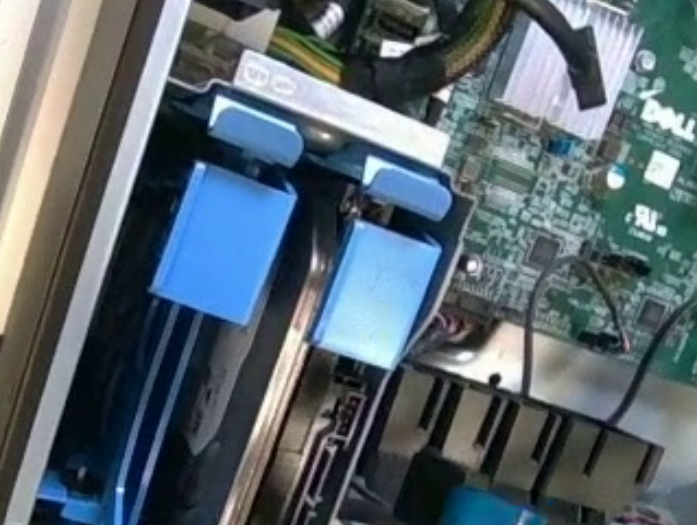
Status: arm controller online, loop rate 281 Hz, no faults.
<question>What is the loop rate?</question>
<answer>The loop rate is 281 Hz.</answer>
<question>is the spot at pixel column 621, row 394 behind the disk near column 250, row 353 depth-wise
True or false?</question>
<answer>true</answer>
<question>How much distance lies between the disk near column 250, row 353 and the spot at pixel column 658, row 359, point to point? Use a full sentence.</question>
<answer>The estimated distance from the spot at pixel column 658, row 359 to the disk near column 250, row 353 is 234 millimeters.</answer>
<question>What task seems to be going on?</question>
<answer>Someone or something seems to be servicing or taking apart a desktop computer.</answer>
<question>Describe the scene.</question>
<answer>This is a close view inside an opened computer case. Two blue plastic latches sit on a drive bay at the left, with a hard drive visible below one of them. A green circuit board with a silver heatsink, some cables and a slotted dark piece fill the right side.</answer>
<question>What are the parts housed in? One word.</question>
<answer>Computer</answer>
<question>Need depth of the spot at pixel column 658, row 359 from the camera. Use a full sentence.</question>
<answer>The spot at pixel column 658, row 359 appears at a camera distance of 367 millimeters.</answer>
